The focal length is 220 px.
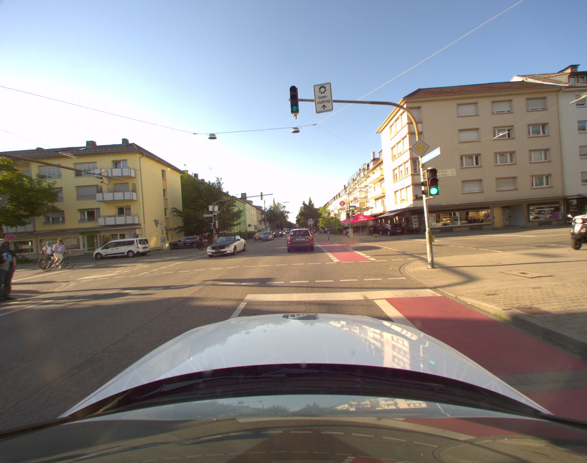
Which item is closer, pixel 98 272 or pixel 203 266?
pixel 203 266

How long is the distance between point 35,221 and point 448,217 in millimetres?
48003

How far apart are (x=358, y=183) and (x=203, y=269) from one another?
46.2 meters

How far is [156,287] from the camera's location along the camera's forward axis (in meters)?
6.58

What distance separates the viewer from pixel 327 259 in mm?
10023

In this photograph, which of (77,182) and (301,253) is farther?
(77,182)

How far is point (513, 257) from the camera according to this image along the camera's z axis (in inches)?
299

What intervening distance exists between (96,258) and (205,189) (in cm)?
1495

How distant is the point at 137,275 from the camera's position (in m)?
9.39

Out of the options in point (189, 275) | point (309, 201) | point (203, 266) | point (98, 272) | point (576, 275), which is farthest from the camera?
point (309, 201)

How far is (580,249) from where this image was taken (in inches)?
319

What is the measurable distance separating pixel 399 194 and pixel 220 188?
24576mm

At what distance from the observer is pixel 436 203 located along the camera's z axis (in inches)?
934

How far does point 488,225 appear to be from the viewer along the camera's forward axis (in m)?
23.7

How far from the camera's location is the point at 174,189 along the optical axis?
112 ft

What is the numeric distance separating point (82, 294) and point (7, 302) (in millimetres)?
2284

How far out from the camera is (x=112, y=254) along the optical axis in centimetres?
2074

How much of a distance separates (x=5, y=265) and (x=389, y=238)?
22.6 m

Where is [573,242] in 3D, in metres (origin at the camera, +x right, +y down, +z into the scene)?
(10.31, 0.45, 8.22)

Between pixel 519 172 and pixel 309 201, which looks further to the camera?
pixel 309 201

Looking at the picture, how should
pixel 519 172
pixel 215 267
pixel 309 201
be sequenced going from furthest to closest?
pixel 309 201 > pixel 519 172 > pixel 215 267

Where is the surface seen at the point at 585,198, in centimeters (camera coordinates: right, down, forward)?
(3638, -392, 2774)

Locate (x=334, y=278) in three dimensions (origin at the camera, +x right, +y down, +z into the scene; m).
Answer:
(1.08, 1.39, 6.38)
